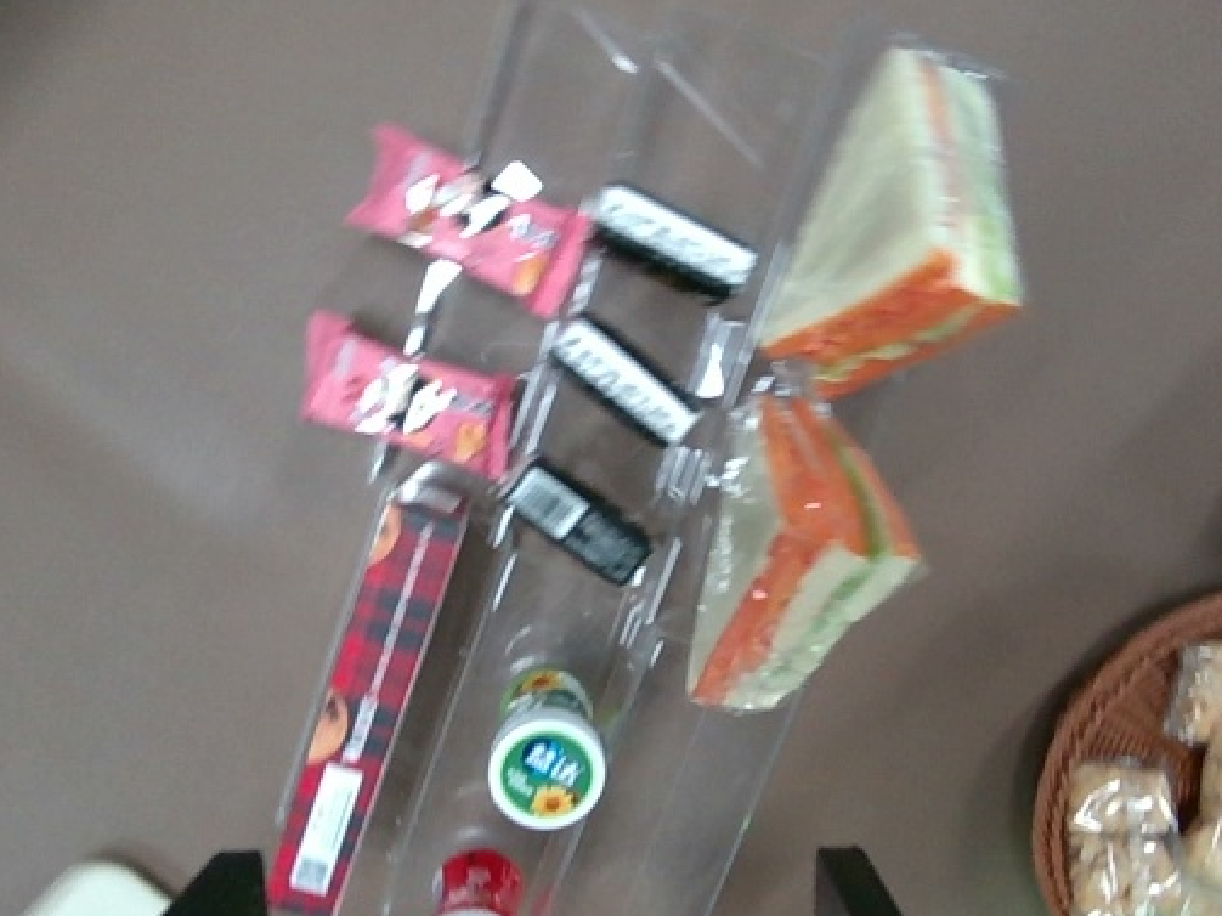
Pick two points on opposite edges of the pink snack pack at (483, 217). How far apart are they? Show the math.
Physical size ≈ 11.9 cm
Opposite edges: (375, 165), (578, 264)
Apparent size = √((578 − 375)² + (264 − 165)²) = 226 px
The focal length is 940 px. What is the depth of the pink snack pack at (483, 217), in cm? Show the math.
Distance from the camera = focal length × physical size ÷ apparent size = 940 × 11.9 ÷ 226 = 49.5 cm
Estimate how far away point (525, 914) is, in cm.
62.4
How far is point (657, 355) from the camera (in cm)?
56.3
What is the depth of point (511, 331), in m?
0.562
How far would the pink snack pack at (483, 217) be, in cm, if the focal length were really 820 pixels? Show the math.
Distance from the camera = focal length × physical size ÷ apparent size = 820 × 11.9 ÷ 226 = 43.2 cm
